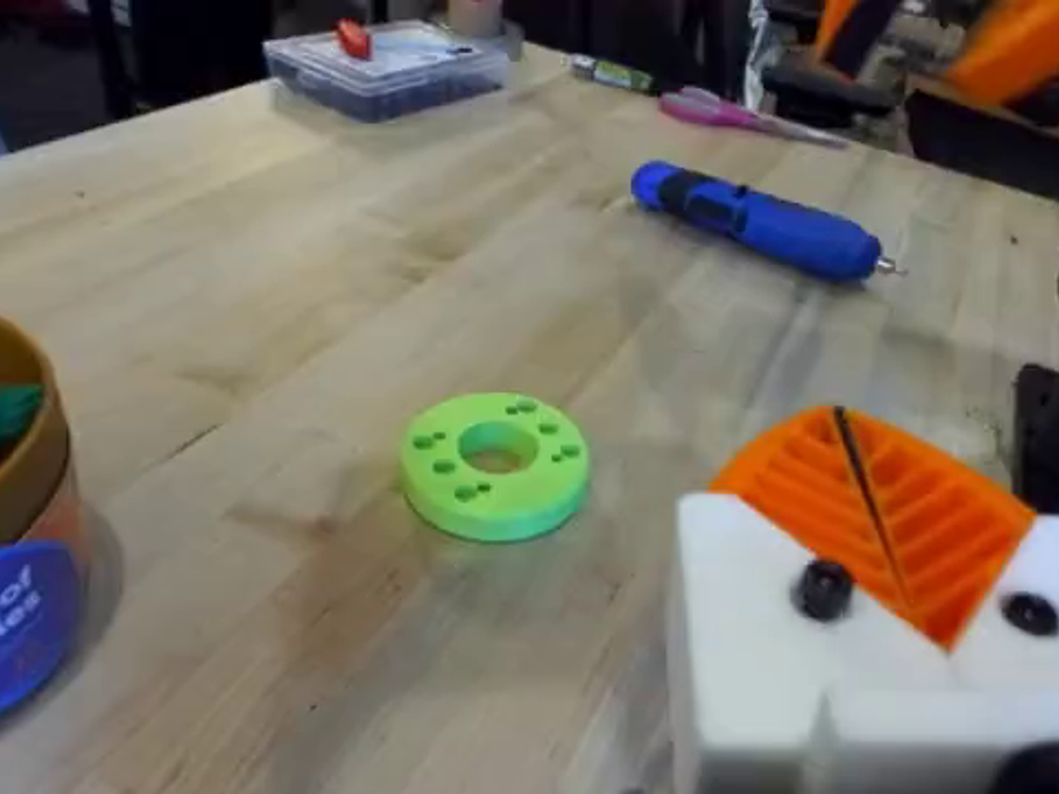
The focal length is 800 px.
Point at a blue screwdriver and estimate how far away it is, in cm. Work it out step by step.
Position in the image: (808, 239)
Edges: (634, 174), (897, 272)
Apparent span = √((897 - 634)² + (272 - 174)²) = 281 px
Physical span ≈ 22.7 cm
Depth = focal length · physical span / apparent span = 800 · 22.7 / 281 = 64.6 cm
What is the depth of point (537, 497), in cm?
36.0
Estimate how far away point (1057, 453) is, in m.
0.45
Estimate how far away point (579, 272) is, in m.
0.57
